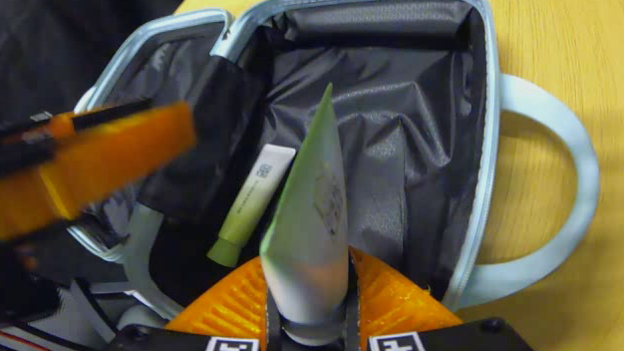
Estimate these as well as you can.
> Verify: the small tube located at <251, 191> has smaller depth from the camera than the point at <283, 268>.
nope
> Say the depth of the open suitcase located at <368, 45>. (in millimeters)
around 280 millimeters
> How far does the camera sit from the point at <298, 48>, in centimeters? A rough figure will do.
around 31 centimeters
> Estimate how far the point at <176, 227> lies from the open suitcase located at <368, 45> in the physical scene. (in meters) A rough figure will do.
around 0.26 meters
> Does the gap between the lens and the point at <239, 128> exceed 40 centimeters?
nope
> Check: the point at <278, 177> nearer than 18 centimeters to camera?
nope
